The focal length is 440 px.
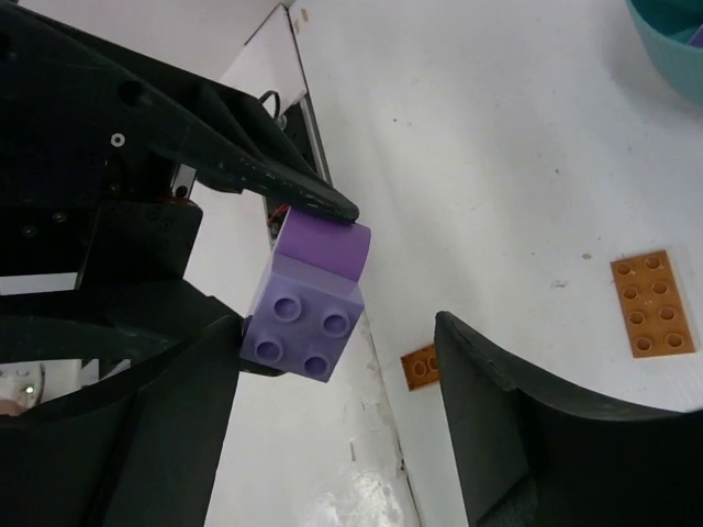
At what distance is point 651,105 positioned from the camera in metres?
0.289

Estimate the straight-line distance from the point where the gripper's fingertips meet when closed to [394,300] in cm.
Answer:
27.0

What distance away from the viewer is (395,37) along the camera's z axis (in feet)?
1.542

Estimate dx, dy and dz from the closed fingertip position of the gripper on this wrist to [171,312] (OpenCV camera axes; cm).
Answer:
(-7.1, 0.0, 3.2)

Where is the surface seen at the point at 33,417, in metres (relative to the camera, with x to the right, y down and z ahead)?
(-0.050, 0.024, 0.067)

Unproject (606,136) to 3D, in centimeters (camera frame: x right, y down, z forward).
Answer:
(18.0, -9.2, 30.5)

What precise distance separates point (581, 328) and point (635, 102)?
160 millimetres

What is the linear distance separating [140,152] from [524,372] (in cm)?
17.6

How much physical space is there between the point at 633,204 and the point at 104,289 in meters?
0.314

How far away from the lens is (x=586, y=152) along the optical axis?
314 millimetres

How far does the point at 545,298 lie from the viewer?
0.318 m

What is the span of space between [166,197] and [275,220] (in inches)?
14.69

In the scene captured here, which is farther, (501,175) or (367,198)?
(367,198)

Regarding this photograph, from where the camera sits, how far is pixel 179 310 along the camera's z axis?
0.185 metres

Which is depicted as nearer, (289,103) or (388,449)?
(388,449)

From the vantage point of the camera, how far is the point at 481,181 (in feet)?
1.213

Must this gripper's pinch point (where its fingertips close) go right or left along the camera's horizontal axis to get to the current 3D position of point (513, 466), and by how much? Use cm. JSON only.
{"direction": "right", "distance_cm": 3.3}

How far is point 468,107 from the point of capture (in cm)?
39.0

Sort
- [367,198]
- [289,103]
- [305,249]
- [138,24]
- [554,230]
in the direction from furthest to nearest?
[138,24]
[289,103]
[367,198]
[554,230]
[305,249]

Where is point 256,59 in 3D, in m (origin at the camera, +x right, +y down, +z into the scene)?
(-0.151, -0.321, 0.670)

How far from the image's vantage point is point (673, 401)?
0.257 metres

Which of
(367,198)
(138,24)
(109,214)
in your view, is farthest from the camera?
(138,24)

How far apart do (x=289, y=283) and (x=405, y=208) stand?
30.6 cm

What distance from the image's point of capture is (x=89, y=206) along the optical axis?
16.2 centimetres

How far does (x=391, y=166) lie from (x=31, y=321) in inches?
13.95

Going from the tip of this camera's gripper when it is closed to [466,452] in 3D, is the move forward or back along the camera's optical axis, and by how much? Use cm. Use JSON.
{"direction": "back", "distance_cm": 4.3}

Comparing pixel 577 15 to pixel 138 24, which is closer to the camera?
pixel 577 15
